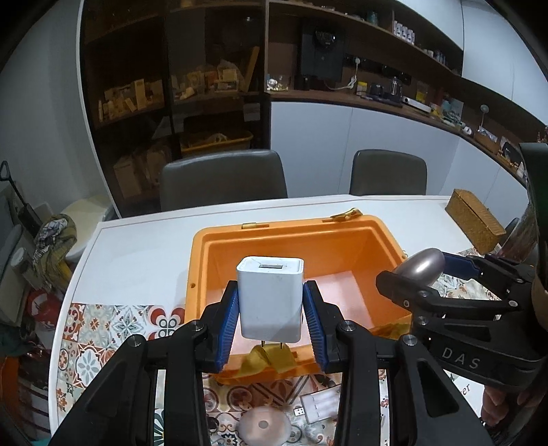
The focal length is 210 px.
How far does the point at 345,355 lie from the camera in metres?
0.066

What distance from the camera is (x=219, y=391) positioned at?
247 millimetres

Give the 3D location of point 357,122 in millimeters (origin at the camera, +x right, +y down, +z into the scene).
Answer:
(416, -537, 860)

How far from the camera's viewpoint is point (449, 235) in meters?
0.511

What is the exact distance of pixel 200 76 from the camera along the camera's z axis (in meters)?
0.833

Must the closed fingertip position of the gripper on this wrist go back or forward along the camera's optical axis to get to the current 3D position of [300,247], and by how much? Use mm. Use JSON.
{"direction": "forward", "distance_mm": 195}

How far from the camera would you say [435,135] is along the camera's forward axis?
98.5 cm

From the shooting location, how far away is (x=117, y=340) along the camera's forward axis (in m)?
0.280

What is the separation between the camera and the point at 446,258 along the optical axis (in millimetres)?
135

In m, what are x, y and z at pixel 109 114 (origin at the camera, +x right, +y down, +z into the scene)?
(-0.770, -0.566, 0.654)

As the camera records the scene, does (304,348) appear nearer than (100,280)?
Yes

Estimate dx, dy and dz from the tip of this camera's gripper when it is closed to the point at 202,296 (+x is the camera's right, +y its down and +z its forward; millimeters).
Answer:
(-80, 39, 98)

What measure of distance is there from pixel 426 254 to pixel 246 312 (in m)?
0.137

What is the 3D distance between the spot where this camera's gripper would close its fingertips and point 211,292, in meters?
0.166

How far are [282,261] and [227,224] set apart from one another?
421 mm

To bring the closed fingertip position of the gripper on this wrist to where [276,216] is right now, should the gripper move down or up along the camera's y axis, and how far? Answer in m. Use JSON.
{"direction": "up", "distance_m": 0.078}

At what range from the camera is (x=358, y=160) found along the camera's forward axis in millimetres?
593

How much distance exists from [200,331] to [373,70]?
1.649 metres

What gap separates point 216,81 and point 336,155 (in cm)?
69.3

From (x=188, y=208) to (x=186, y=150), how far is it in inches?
18.71

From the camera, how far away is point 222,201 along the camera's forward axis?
61.0cm

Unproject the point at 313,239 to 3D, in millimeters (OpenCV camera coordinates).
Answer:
(64, 10, 320)

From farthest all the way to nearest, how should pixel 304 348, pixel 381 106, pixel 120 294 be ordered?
pixel 381 106, pixel 120 294, pixel 304 348

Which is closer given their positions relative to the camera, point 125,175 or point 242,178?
point 242,178

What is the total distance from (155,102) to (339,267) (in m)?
1.009

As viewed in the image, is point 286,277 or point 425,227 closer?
point 286,277

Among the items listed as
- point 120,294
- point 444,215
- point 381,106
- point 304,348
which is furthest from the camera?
point 381,106
